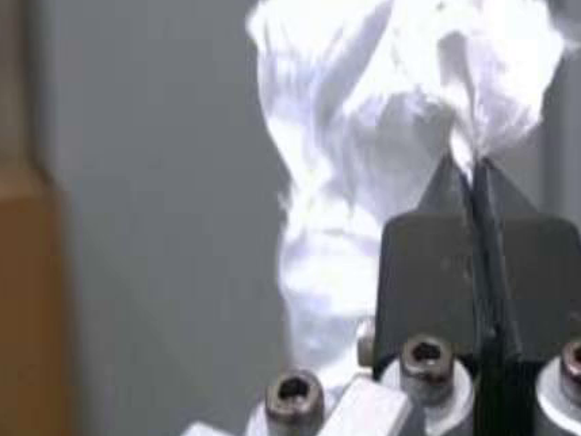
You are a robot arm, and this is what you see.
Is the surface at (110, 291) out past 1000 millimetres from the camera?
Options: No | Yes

No

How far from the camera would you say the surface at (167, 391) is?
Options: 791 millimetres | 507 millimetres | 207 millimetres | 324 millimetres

791 millimetres

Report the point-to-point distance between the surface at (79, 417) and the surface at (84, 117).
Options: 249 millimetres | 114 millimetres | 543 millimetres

249 millimetres

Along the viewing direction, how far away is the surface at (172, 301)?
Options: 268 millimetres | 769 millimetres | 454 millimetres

769 millimetres

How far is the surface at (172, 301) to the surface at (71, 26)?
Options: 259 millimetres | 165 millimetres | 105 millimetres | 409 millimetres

259 millimetres

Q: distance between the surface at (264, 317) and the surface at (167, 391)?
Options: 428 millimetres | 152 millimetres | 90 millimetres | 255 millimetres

152 millimetres

